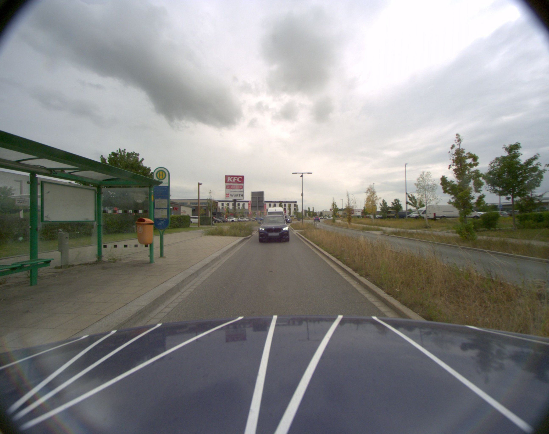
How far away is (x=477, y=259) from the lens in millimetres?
7661

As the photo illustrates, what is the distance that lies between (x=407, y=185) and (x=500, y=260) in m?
33.1

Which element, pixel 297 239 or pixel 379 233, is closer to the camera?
pixel 297 239

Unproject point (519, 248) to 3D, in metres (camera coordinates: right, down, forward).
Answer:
(11.56, 1.36, 9.14)

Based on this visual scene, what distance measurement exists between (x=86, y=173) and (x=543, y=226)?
26471 mm

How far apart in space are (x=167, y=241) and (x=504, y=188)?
77.9ft

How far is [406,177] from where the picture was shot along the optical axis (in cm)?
3567

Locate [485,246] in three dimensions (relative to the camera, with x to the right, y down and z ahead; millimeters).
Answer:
(9747, 1275, 8961)

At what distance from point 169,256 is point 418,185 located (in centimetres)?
2647

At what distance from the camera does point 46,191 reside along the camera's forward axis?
170 inches

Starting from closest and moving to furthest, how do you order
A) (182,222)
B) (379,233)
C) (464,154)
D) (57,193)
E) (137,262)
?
(57,193) → (137,262) → (464,154) → (379,233) → (182,222)

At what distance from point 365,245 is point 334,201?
106 ft

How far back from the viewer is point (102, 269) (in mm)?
5307

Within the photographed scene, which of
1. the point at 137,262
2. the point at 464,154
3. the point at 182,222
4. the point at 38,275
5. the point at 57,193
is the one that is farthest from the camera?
the point at 182,222

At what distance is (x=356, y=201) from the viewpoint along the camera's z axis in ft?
160

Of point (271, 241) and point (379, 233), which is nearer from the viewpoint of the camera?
point (271, 241)

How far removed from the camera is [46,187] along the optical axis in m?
4.33

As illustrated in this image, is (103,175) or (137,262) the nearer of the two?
(103,175)

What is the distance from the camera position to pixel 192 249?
28.7 ft

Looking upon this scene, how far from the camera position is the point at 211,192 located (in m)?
34.1

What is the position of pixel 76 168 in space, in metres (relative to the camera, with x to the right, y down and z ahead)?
(-3.43, -0.87, 3.32)

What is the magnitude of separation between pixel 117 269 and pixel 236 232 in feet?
28.5

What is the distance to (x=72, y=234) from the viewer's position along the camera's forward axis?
36.0 ft
